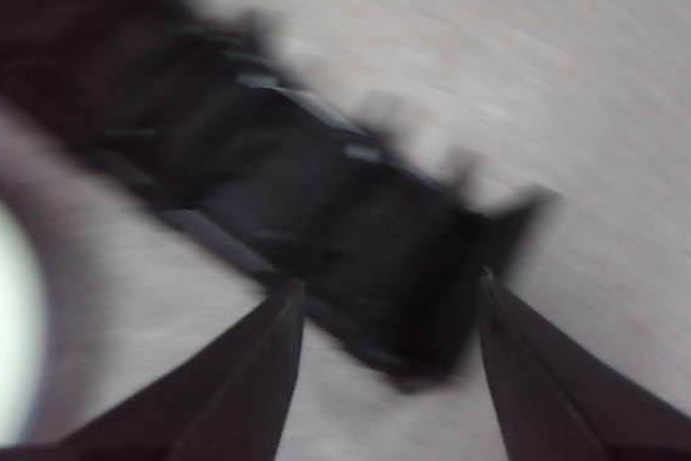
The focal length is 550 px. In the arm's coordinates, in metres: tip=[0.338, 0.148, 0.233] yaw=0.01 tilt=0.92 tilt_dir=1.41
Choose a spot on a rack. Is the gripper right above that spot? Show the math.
Rack: at (296, 191)
Going straight down, the gripper lands at: (302, 410)
Error right in the picture ≈ -0.017 m
Error up in the picture ≈ 0.119 m
Picture right, in the arm's axes = (cos(yaw), sin(yaw)) = (cos(0.01), sin(0.01)) = (1.000, 0.010)
Picture up, in the arm's axes = (-sin(yaw), cos(yaw)) = (-0.010, 1.000)
Move = error right × picture right + error up × picture up = -0.017 × (1.000, 0.010) + 0.119 × (-0.010, 1.000) = (-0.018, 0.119) m
New position = tip + move = (0.338, 0.148) + (-0.018, 0.119) = (0.320, 0.267) m
Distance to move = √((-0.018)² + 0.119²) = 0.120 m
Lined up (within 0.02 m)? 0.120 ≥ 0.02, so no
